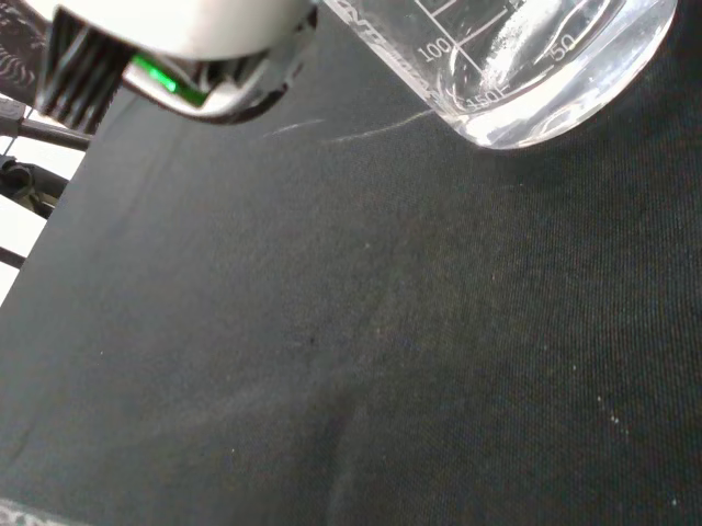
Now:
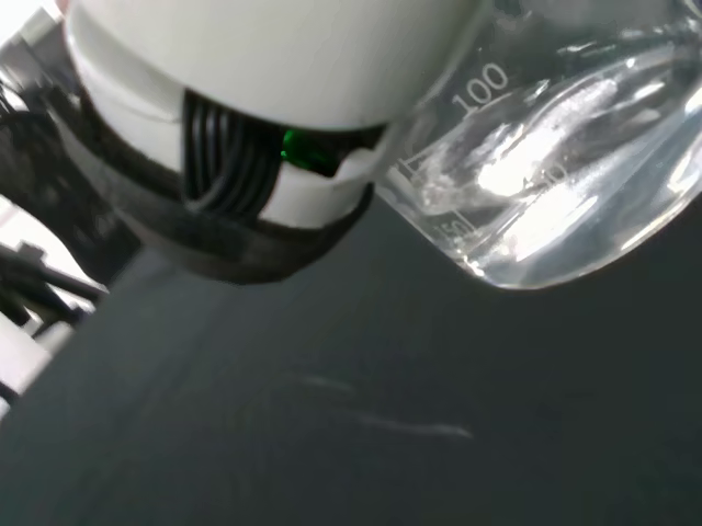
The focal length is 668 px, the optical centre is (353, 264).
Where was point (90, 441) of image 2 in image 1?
[90, 261]
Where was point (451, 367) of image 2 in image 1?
hidden
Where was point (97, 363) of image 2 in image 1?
[90, 197]
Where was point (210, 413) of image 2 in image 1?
[192, 197]
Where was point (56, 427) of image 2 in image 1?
[61, 262]
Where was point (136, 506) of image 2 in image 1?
[134, 297]
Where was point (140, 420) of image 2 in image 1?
[131, 227]
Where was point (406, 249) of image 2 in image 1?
out of view
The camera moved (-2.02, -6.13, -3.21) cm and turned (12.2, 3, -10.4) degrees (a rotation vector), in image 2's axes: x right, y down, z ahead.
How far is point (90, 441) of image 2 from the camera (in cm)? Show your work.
Match in image 1: (90, 261)
Lens distortion: small
Without the rotation = (90, 261) rotated by (-12.2, -3, 10.4) degrees = (37, 353)
Disparity in y = 353 - 441 = -88 px
Pixels from centre = 353 - 264 = 89 px
Depth = (focal length * move down - pixels from centre * move ahead) / disparity = (668 * (-6.13) - 89 * (-3.21)) / (-88) = (-4094.84 - (-285.69)) / (-88) = -3809.15 / (-88) = 43.3 cm
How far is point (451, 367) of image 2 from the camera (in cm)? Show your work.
Match in image 1: hidden, so can't triangulate
Depth by eye ≈ 28.1 cm
